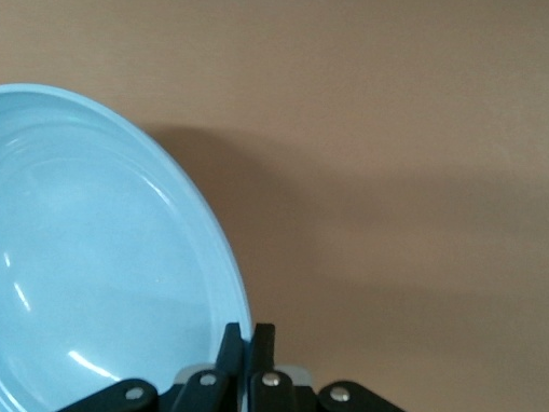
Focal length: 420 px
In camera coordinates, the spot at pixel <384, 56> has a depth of 23.3 centimetres.
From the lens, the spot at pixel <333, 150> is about 24.3 centimetres away.
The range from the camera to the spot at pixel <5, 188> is 14.9 centimetres.
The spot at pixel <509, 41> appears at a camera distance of 22.7 centimetres.
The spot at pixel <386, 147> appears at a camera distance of 24.1 centimetres.
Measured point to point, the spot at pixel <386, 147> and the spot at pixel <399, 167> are 1.4 centimetres apart.
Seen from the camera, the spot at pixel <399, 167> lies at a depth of 24.3 centimetres.
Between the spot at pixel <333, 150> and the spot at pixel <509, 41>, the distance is 11.4 centimetres.
